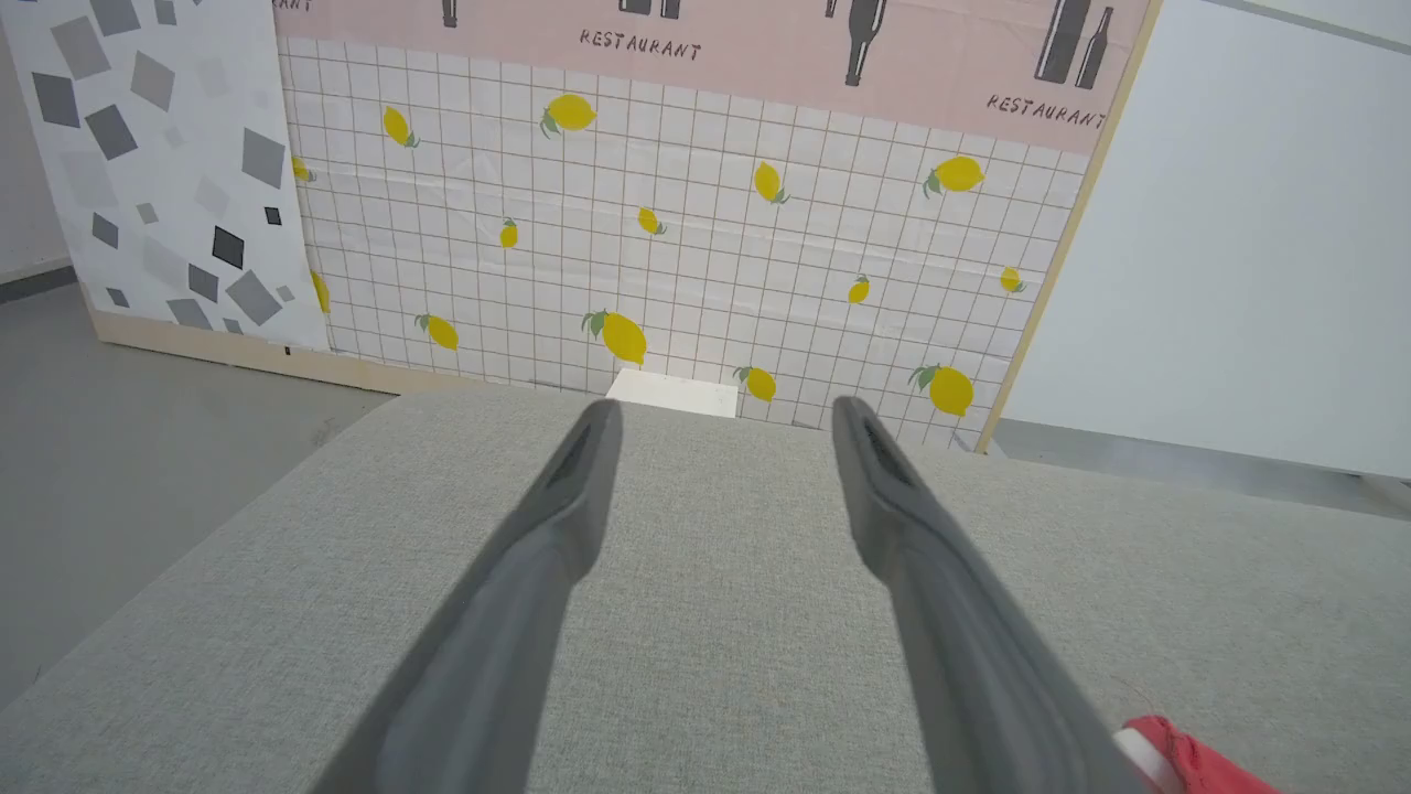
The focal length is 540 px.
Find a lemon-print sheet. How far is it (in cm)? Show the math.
Position in the image: (585, 224)
Edges: (299, 193), (1033, 298)
Size in pixels = √((1033 − 299)² + (298 − 193)²) = 741 px
Actual size ≈ 126.3 cm
Depth = focal length × actual size ÷ size in pixels = 540 × 126.3 ÷ 741 = 92.0 cm
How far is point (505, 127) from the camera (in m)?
0.834
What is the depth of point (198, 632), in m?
0.240
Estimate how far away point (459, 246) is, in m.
0.929
